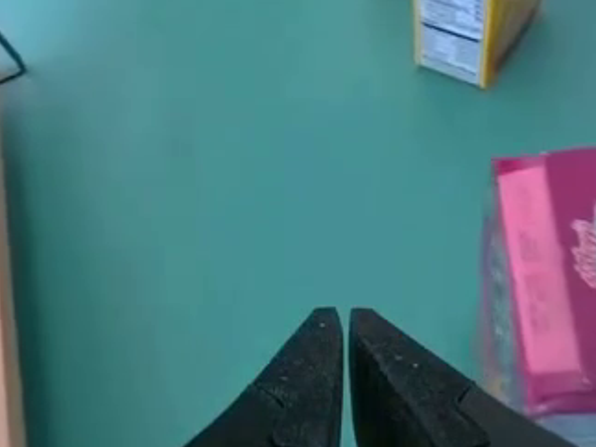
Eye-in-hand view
The distance from the camera to pixel 15,180 is 0.361 m.
Between pixel 181,191 and pixel 375,353, the one that lies farther from the camera is pixel 181,191.
Along the camera's viewing axis, pixel 334,170 is 0.318 m out.
The distance from pixel 190,157 to pixel 250,213 is 0.056 m.
Measured from the camera, pixel 190,157 is 0.343 m away.
The actual distance between pixel 393,194 and pixel 15,180 is close to 0.228 m.
The distance from the camera to pixel 250,213 comes out to 0.314 m.
